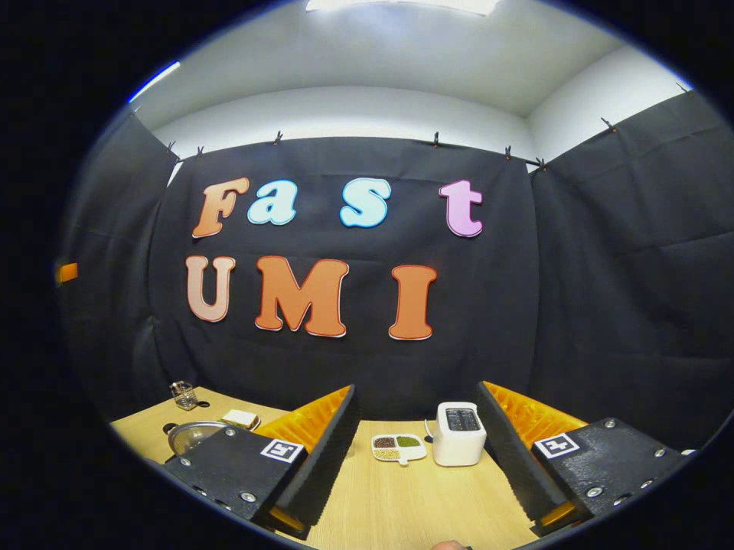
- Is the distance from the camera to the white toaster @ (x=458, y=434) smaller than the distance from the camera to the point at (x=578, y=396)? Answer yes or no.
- yes
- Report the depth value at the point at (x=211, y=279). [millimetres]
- approx. 884 mm
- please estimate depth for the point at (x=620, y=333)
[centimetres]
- approx. 43.3 cm
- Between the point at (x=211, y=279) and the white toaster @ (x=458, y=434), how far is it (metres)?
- approx. 1.052 m
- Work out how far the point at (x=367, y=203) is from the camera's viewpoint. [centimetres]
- approx. 91.3 cm
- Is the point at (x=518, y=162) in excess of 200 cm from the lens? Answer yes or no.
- no
